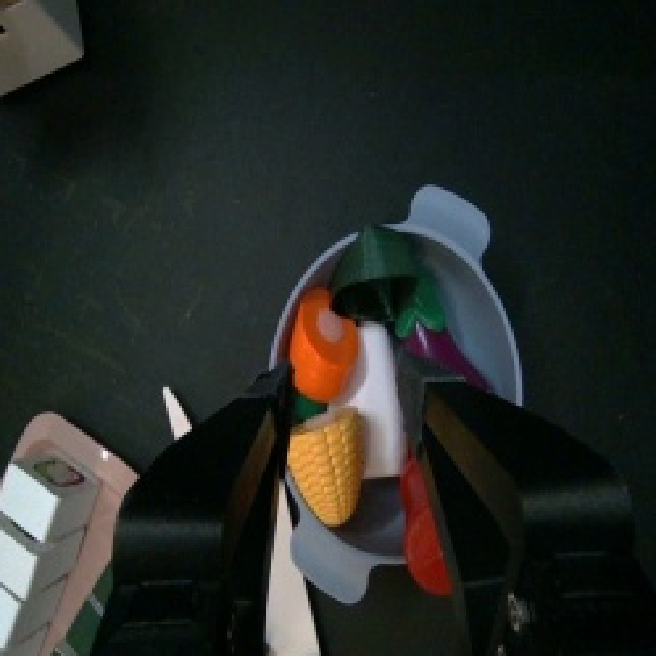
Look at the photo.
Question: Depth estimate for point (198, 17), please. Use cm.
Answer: Depth: 27.8 cm.

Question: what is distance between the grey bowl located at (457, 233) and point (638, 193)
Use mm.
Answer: About 121 mm.

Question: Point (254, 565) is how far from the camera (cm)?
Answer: 10.5 cm.

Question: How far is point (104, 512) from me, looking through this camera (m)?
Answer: It's 0.258 m away.

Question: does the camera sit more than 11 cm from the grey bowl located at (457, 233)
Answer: Yes

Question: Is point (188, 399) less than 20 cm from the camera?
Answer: No

